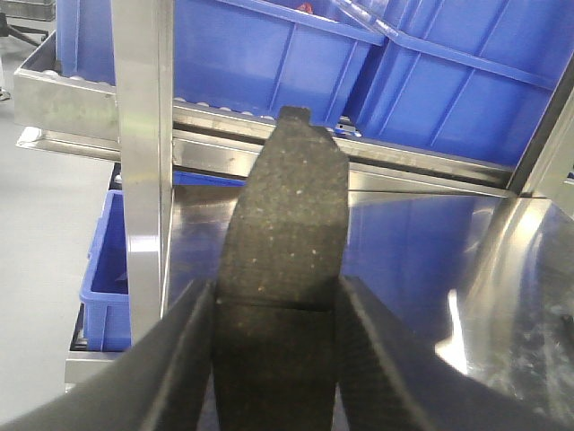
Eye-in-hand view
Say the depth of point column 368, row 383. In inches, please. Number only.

3.3

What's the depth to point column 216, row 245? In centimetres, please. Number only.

52.3

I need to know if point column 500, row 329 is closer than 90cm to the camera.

Yes.

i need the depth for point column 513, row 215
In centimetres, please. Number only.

68.5

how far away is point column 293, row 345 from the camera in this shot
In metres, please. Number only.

0.115

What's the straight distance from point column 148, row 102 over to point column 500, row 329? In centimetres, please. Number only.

46.7

